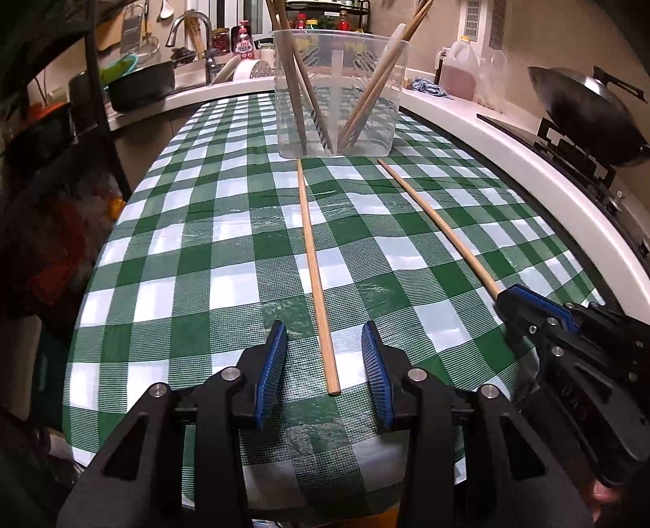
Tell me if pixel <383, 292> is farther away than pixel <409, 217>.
No.

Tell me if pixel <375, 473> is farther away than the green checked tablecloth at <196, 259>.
No.

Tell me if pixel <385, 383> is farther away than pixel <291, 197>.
No.

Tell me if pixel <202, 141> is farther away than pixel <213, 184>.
Yes.

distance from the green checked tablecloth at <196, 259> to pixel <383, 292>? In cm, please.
I'd say 12.9 centimeters.

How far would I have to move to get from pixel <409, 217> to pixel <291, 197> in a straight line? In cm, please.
My estimate is 10.4 centimeters.

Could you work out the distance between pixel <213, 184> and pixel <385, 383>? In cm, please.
Around 23.9 centimeters.

